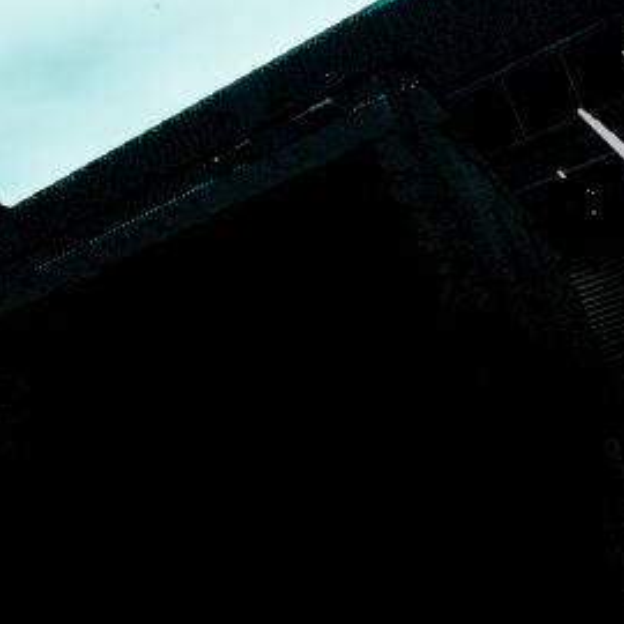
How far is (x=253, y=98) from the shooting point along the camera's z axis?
57.1 ft

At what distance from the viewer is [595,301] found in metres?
15.7

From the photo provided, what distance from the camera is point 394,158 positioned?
2.06 m

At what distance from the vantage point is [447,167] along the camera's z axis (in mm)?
2092

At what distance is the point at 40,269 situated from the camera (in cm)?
246

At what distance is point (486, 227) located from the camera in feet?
7.84

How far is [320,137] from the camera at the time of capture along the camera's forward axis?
2.12 m
